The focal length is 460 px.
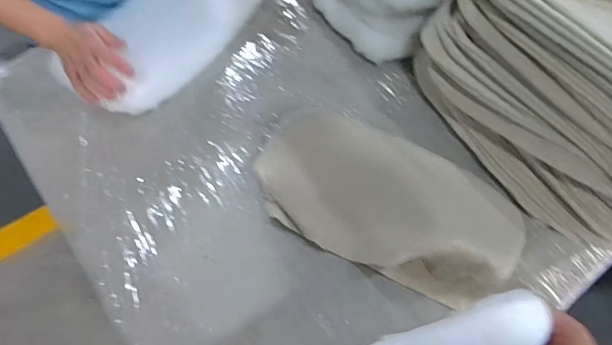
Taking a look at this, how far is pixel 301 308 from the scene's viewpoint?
2.294ft

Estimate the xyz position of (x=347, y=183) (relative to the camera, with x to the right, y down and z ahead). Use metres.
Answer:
(0.071, 0.018, 0.781)

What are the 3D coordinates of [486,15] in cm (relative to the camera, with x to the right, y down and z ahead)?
(25.9, -22.6, 67.1)

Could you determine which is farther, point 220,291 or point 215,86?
point 215,86

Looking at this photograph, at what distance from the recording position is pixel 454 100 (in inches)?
30.11

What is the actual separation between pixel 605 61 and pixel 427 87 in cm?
36.1

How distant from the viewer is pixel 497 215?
760 millimetres

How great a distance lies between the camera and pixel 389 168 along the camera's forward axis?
76.9 centimetres

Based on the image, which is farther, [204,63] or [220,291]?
[204,63]

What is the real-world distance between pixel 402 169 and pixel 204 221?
34.2 cm

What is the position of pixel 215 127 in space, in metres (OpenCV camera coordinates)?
(-0.171, -0.085, 0.863)

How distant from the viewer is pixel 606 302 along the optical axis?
1.461m

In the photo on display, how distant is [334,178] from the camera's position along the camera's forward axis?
0.793 meters

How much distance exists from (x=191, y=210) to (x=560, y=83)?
22.97 inches

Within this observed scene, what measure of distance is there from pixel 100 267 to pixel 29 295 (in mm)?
915

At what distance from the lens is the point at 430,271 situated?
72.9cm

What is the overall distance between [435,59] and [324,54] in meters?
0.278

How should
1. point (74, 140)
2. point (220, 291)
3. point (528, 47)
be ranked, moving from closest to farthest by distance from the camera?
point (528, 47) → point (220, 291) → point (74, 140)

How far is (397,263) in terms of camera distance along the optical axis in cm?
70.6

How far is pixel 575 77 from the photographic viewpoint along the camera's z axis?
23.52 inches

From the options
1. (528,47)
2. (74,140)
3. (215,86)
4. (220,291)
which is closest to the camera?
(528,47)

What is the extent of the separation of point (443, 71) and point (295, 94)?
0.955ft

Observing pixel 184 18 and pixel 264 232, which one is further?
pixel 184 18
